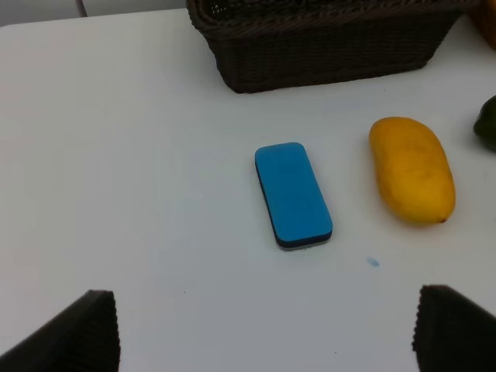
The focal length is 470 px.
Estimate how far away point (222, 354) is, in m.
0.35
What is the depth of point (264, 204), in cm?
43.1
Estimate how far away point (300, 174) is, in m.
0.43
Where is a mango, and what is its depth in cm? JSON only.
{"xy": [415, 184], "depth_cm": 38.2}
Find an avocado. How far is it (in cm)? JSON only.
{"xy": [484, 128], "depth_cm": 44.1}
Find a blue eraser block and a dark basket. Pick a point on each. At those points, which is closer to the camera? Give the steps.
Blue eraser block: pixel (300, 217), depth ≈ 40.3 cm
Dark basket: pixel (269, 44), depth ≈ 46.5 cm
Compare the depths: 40.3 < 46.5
Closer: blue eraser block
